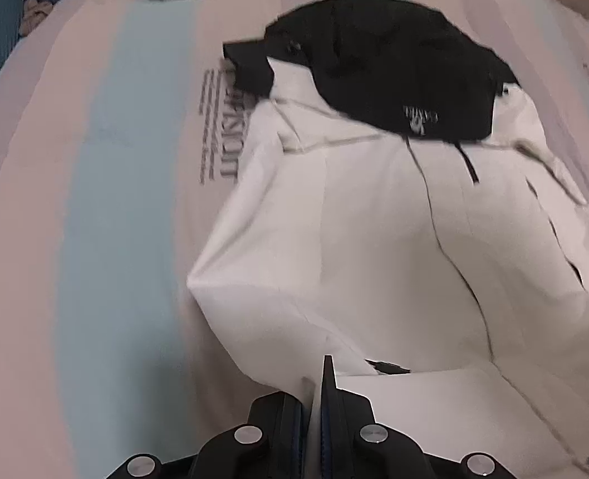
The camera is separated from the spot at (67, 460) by 0.24 m.
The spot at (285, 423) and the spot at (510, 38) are 0.96 m apart.
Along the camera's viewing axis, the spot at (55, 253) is 0.32 m out.
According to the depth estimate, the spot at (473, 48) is 0.46 m from the camera.
